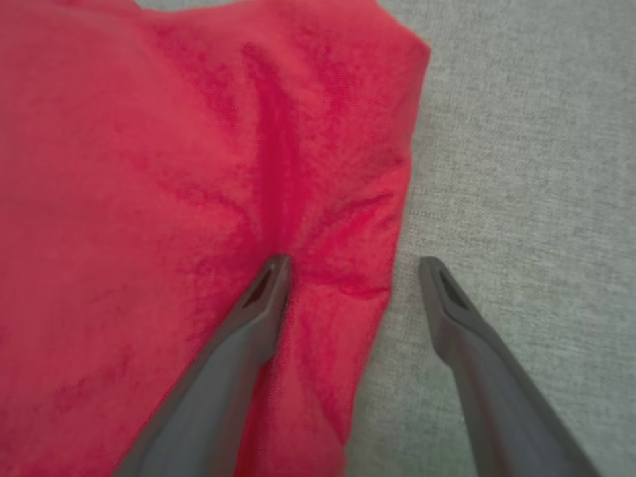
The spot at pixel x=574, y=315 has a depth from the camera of 9.1cm.
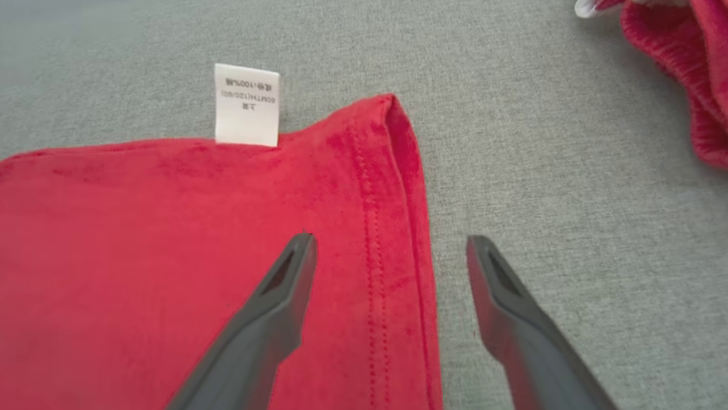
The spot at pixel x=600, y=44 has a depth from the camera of 18.2cm.
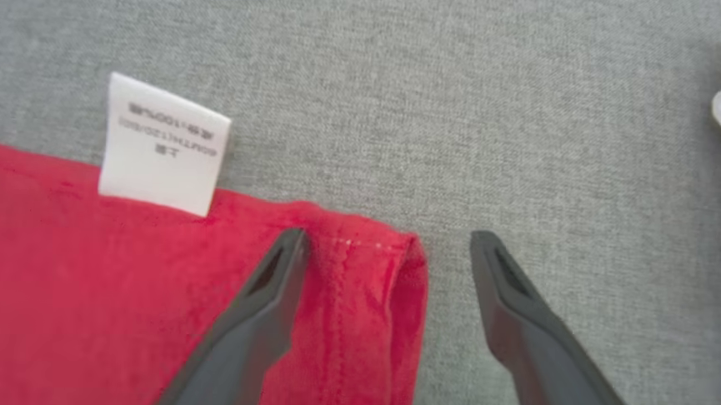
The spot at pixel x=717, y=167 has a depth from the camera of 13.1cm.
